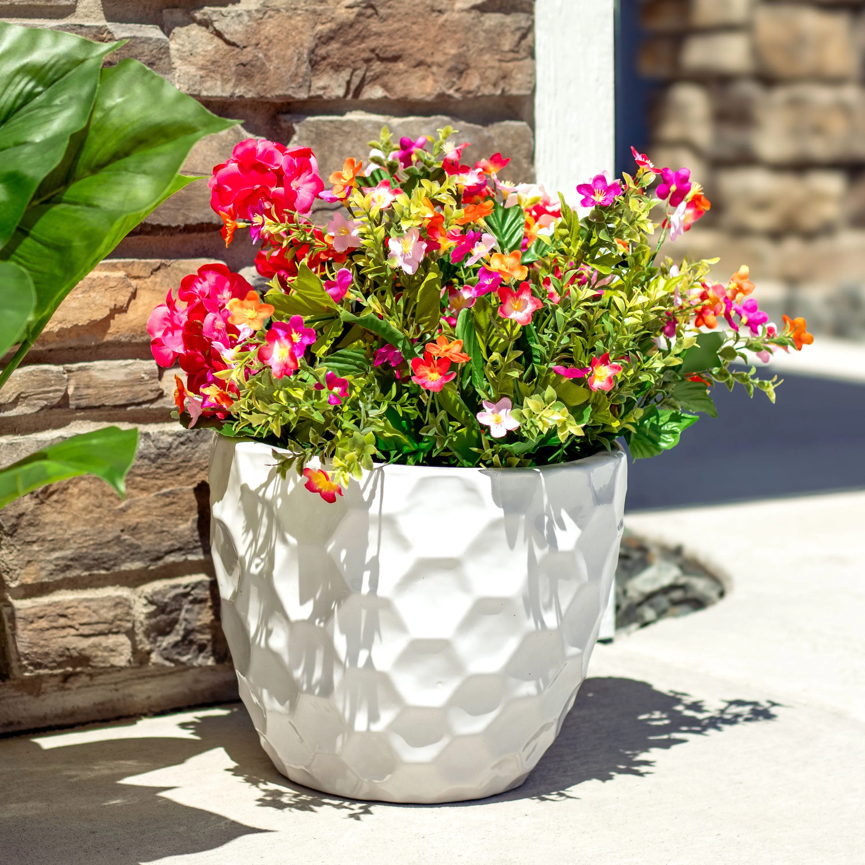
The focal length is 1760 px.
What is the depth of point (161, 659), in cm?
145.0
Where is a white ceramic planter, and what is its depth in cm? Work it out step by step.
Location: (411, 616)
Endpoints: (227, 633), (605, 599)
Apparent span = √((605 − 227)² + (633 − 599)²) = 380 px
Real span ≈ 26.6 cm
Depth = focal length × real span ÷ apparent span = 1760 × 26.6 ÷ 380 = 123.2 cm
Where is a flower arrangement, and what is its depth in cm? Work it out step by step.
Location: (454, 314)
Endpoints: (153, 314), (802, 319)
Apparent span = √((802 − 153)² + (319 − 314)²) = 649 px
Real span ≈ 45.8 cm
Depth = focal length × real span ÷ apparent span = 1760 × 45.8 ÷ 649 = 124.2 cm
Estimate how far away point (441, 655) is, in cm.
122.5
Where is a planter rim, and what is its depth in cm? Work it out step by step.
Location: (449, 468)
Endpoints: (214, 440), (618, 458)
Apparent span = √((618 − 214)² + (458 − 440)²) = 404 px
Real span ≈ 29.6 cm
Depth = focal length × real span ÷ apparent span = 1760 × 29.6 ÷ 404 = 129.0 cm
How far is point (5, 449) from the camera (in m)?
1.364
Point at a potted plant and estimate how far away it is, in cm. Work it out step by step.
Location: (434, 445)
Endpoints: (346, 792), (502, 159)
Apparent span = √((502 − 346)² + (792 − 159)²) = 652 px
Real span ≈ 45.9 cm
Depth = focal length × real span ÷ apparent span = 1760 × 45.9 ÷ 652 = 123.9 cm
